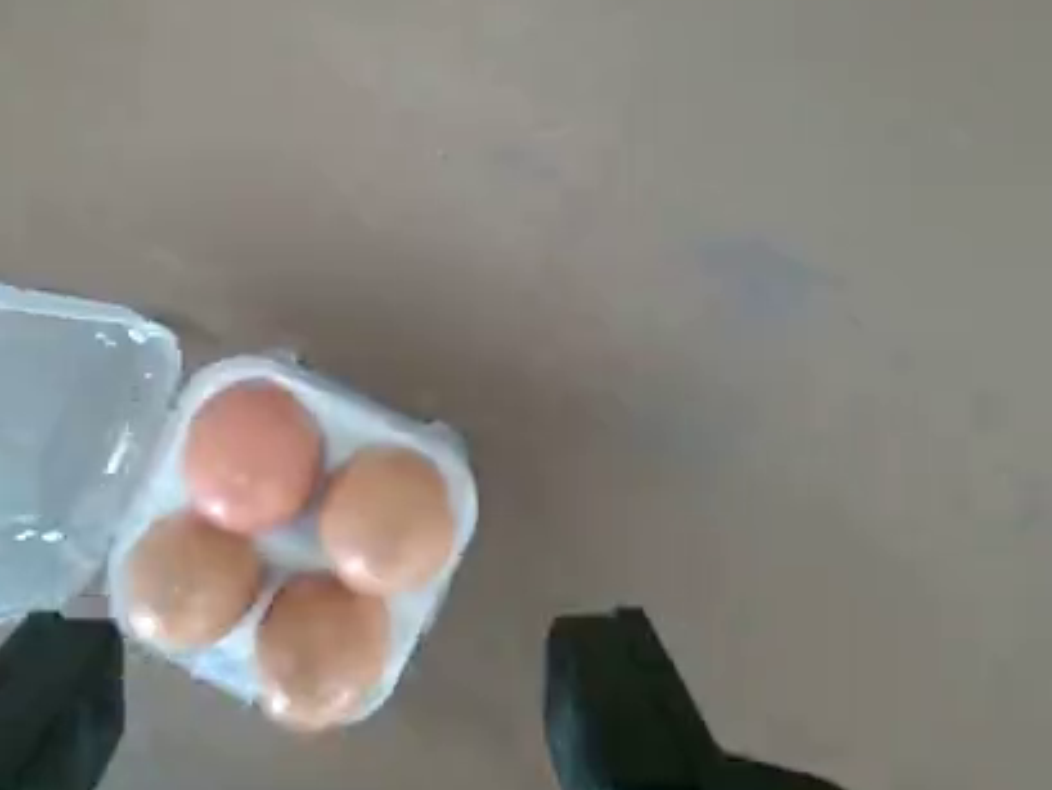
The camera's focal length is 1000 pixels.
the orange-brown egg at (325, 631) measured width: 4 centimetres
